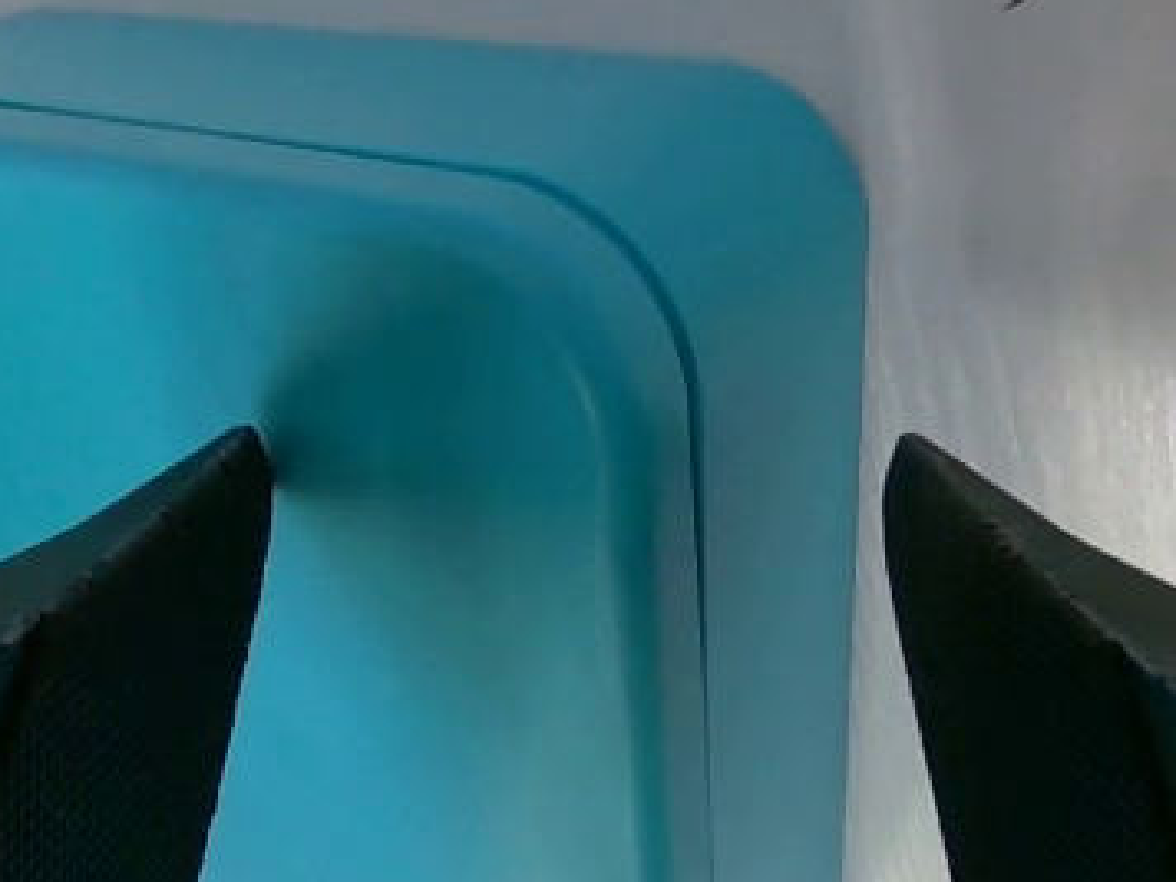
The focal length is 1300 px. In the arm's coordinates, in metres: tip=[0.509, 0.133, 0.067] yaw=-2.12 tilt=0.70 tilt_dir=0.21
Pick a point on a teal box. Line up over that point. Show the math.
Teal box: pixel (523, 302)
Spot straight below the gripper: (575, 458)
Error right in the image ≈ 0.004 m
Error up in the image ≈ 0.026 m
Image right, in the arm's axes = (cos(yaw), sin(yaw)) = (cos(-2.12), sin(-2.12)) = (-0.522, -0.853)
Image up, in the arm's axes = (-sin(yaw), cos(yaw)) = (0.853, -0.522)
Move = error right × image right + error up × image up = 0.004 × (-0.522, -0.853) + 0.026 × (0.853, -0.522) = (0.020, -0.017) m
Target = tip + move = (0.509, 0.133) + (0.020, -0.017) = (0.529, 0.116) m
Length of the move = √(0.020² + (-0.017)²) = 0.026 m
Lined up to begin with (within 0.02 m)? 0.026 ≥ 0.02, so no
